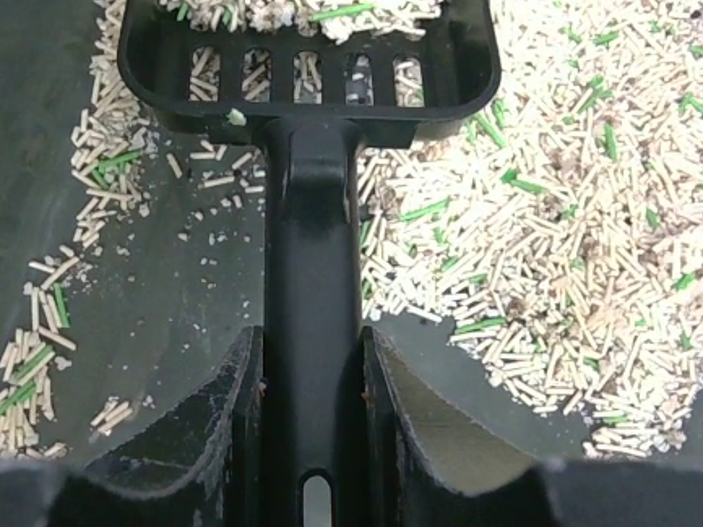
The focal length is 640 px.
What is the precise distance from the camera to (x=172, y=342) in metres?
0.192

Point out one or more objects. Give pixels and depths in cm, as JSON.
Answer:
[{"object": "black slotted scoop", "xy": [312, 25], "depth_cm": 19.5}]

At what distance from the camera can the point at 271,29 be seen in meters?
0.195

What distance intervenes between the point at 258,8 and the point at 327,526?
149mm

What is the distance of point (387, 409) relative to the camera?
10.0 centimetres

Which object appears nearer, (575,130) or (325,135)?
(325,135)

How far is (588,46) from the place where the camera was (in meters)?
0.214

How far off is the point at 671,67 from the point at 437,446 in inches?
7.46

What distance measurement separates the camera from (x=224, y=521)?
0.075m

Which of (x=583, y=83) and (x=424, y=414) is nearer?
(x=424, y=414)

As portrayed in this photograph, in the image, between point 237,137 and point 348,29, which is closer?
point 237,137

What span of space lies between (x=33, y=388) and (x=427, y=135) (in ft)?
0.450

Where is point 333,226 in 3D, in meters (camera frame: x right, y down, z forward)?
(-0.004, -0.009, 0.149)

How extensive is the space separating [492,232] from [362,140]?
58 millimetres

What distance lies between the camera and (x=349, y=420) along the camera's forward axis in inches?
5.06

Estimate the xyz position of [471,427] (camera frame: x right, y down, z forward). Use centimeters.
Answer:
(1.7, 2.4, 9.3)

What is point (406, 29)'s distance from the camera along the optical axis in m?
0.200

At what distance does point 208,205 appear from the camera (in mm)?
199
